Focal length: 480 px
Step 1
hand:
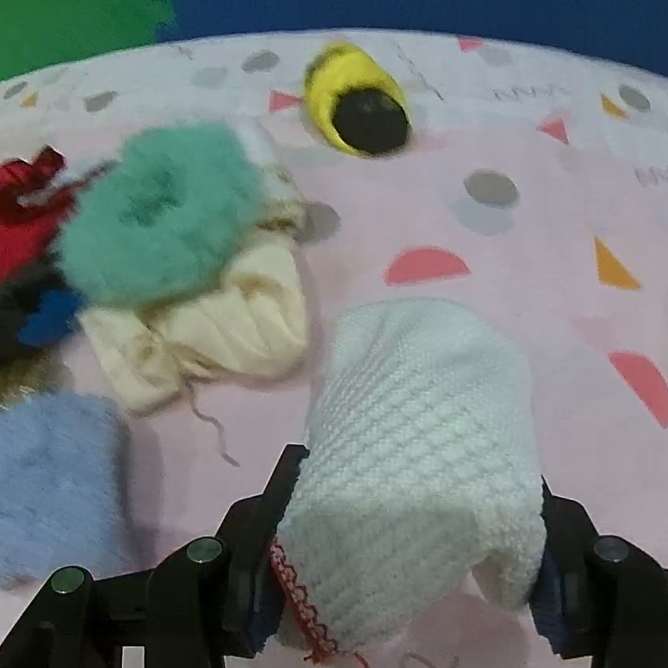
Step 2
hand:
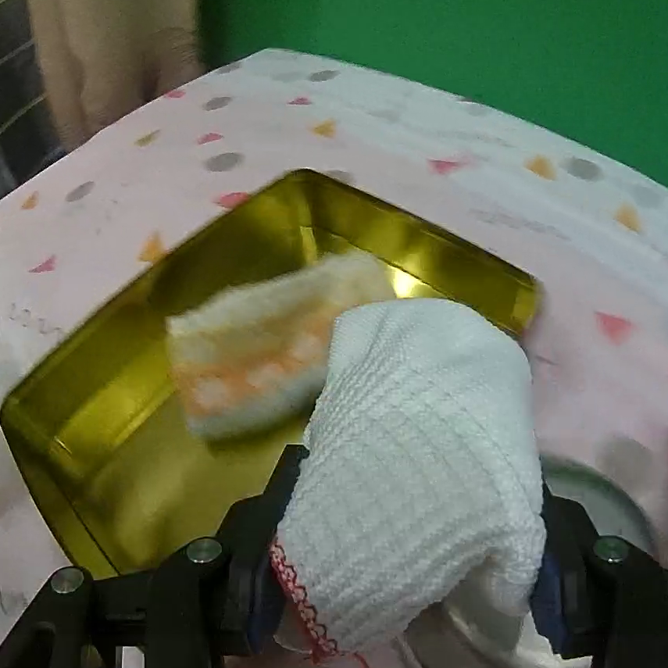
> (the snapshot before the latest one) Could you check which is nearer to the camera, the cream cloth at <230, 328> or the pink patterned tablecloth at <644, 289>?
It looks like the cream cloth is nearer.
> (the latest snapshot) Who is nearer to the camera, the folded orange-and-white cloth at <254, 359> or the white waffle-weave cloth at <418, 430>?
Should be the white waffle-weave cloth.
